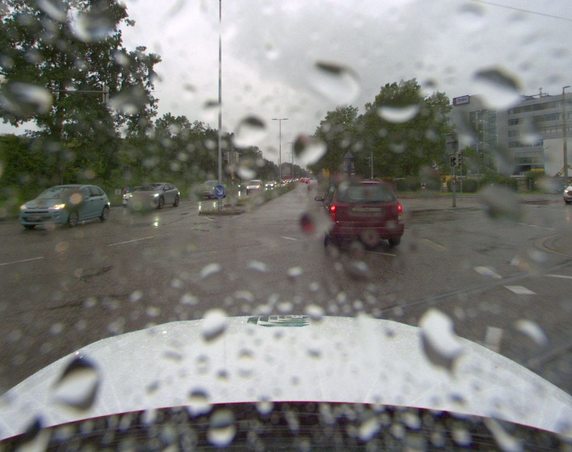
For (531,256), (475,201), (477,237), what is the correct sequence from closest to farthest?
1. (531,256)
2. (477,237)
3. (475,201)

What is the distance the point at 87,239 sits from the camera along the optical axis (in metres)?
9.92

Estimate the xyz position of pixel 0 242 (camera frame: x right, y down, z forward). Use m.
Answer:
(-7.56, 0.41, 9.78)

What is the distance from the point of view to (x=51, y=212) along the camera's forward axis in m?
12.5

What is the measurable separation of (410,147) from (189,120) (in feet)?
126

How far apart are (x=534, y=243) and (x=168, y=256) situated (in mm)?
7985

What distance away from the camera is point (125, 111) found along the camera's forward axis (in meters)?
37.5

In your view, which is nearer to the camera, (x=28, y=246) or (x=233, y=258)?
(x=28, y=246)

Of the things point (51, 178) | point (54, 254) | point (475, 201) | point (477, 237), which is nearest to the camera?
point (54, 254)

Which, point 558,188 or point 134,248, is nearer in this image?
point 134,248

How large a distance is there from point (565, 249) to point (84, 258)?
9.62m

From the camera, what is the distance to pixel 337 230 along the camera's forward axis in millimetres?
7461

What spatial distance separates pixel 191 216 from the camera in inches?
677

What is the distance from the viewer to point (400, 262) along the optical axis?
7.21 m

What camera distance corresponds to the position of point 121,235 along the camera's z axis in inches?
414

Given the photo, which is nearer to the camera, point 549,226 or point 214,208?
point 549,226

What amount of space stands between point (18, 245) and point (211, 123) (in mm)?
9916

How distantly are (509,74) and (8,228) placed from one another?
17.3 meters

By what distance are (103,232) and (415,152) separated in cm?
4874

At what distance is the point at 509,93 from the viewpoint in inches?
462

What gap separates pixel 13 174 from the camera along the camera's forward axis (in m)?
30.4

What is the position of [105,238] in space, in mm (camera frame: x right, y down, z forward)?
(-4892, 303, 10072)

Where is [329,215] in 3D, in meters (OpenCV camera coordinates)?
(0.84, -0.23, 7.55)
